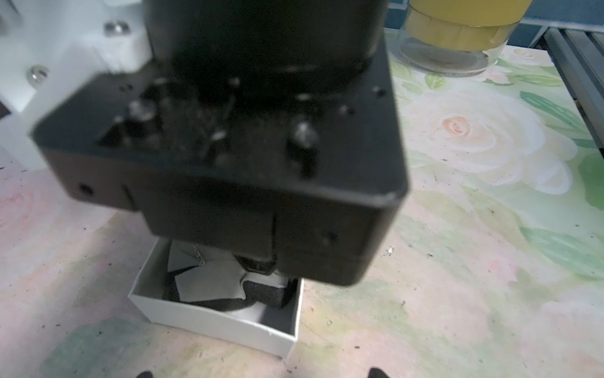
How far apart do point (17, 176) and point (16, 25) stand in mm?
166

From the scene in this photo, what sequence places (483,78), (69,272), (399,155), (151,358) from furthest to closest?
(483,78) > (69,272) > (151,358) > (399,155)

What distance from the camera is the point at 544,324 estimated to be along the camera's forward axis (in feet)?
0.528

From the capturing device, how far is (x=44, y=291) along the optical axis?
127mm

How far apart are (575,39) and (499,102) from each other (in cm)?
22.1

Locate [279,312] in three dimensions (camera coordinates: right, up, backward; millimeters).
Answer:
(-12, -60, -137)

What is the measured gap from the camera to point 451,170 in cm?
23.5

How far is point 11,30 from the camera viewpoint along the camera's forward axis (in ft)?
0.241

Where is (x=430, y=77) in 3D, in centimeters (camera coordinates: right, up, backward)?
(13.6, 11.0, -33.8)

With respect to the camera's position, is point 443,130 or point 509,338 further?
point 443,130

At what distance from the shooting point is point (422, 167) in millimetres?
234

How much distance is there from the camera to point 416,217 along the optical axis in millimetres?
198

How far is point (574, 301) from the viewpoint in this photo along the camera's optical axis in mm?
173

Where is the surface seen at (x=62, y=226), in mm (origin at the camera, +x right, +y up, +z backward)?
(-154, -22, -155)

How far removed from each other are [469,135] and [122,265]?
0.291 meters

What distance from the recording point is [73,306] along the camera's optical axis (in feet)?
0.409

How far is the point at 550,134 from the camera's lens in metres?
0.286

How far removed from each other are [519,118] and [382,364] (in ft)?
0.878

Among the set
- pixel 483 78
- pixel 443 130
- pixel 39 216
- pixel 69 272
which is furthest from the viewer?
pixel 483 78

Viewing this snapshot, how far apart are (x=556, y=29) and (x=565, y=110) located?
214mm

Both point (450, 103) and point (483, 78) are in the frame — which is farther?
point (483, 78)

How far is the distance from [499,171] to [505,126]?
6.7 cm
